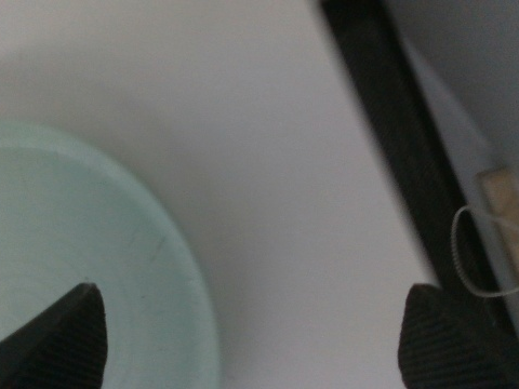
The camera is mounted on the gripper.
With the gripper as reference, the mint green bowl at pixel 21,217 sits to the left.
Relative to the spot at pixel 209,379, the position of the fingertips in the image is higher.
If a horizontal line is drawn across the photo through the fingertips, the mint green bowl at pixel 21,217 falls above it.
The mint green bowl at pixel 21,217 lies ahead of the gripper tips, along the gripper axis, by 9.2 cm.
